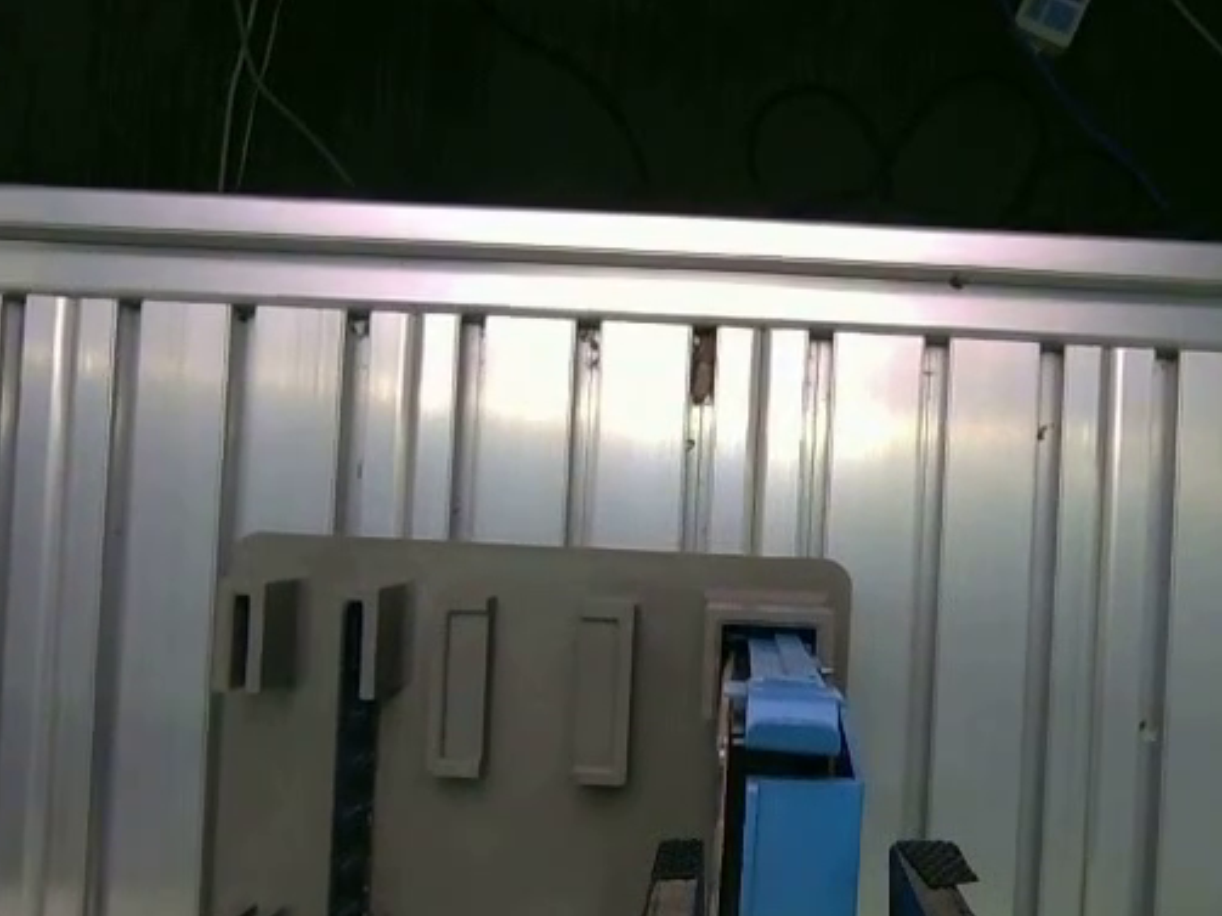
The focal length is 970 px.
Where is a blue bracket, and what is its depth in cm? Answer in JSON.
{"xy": [800, 861], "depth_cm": 16.8}
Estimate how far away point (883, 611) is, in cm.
32.9
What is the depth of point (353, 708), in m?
0.30
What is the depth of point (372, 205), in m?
0.33
